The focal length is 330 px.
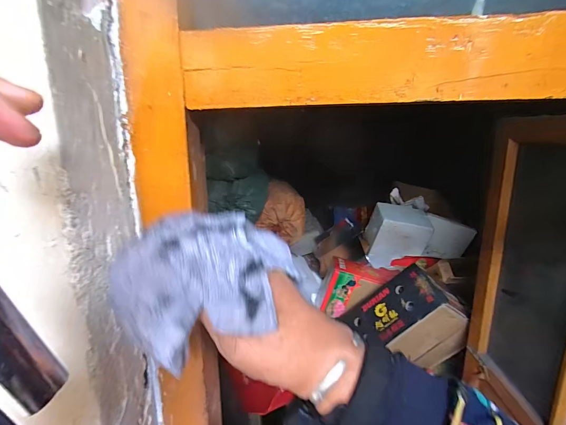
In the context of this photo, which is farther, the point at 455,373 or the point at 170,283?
the point at 455,373

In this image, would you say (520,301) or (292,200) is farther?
(292,200)

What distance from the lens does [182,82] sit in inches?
10.21

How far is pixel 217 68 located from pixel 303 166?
2277 millimetres

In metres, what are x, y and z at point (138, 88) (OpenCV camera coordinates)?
(-0.116, -0.100, 0.265)

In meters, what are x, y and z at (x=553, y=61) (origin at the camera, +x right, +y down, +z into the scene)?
(0.190, -0.106, 0.232)

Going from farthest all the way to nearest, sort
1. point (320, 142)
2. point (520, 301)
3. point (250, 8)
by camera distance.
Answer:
point (320, 142) > point (520, 301) > point (250, 8)

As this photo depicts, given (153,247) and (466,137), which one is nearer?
(153,247)

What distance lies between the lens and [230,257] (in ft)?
0.83

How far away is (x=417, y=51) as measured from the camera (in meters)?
0.24

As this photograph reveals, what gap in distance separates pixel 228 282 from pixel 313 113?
2241mm

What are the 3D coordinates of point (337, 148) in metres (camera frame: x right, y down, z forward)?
(0.396, -0.465, 2.395)

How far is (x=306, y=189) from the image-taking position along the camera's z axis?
257.0 cm

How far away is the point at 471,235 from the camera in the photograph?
5.427 feet

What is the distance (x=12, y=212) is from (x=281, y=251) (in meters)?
0.21

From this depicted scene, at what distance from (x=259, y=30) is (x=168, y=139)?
11.1 cm

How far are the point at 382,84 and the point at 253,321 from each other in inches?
7.83

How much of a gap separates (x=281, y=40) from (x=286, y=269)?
18.7 cm

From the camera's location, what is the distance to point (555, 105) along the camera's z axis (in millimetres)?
937

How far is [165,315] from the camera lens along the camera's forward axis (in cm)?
22.5

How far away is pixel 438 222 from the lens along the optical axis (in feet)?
5.51

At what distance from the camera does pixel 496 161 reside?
3.466 ft

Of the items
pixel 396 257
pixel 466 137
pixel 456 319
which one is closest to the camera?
pixel 456 319
